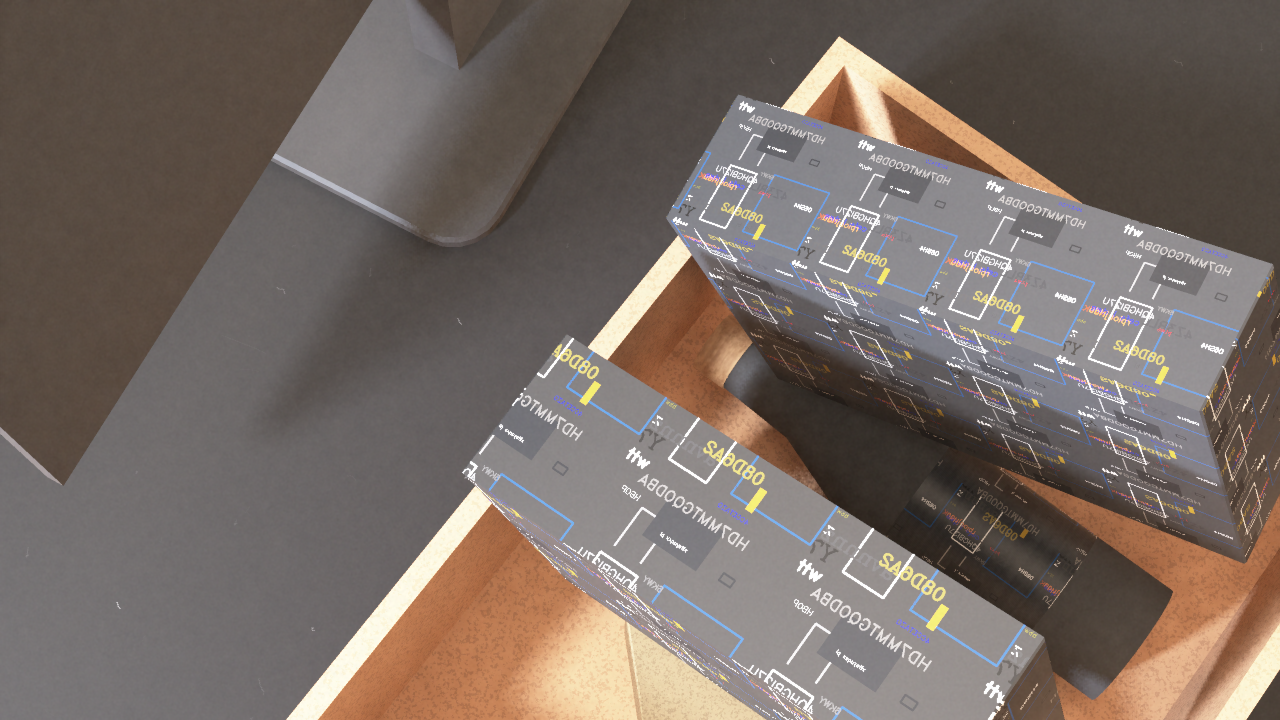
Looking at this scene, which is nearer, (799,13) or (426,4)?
(426,4)

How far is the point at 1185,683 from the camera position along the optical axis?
92.8 cm

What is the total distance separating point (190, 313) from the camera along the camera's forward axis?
0.975m

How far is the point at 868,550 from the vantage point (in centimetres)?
71.2

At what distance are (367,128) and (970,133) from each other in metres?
0.298

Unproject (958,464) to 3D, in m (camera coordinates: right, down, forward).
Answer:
(0.140, 0.046, 0.897)

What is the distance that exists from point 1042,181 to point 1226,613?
0.225 m

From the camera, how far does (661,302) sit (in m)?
0.870

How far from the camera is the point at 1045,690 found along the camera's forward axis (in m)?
0.731

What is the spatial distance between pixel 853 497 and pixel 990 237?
19.5 cm

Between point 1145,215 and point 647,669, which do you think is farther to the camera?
point 1145,215

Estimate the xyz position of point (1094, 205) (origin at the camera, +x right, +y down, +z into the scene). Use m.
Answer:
(0.222, -0.075, 0.999)

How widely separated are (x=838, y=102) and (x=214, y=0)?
0.974 ft

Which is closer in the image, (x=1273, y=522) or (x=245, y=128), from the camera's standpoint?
(x=245, y=128)

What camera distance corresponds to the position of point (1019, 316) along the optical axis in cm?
72.4

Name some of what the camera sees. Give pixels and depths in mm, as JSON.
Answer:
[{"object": "bottle", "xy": [958, 518], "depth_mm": 889}]

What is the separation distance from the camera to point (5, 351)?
2.414 feet

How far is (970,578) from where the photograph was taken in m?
0.892
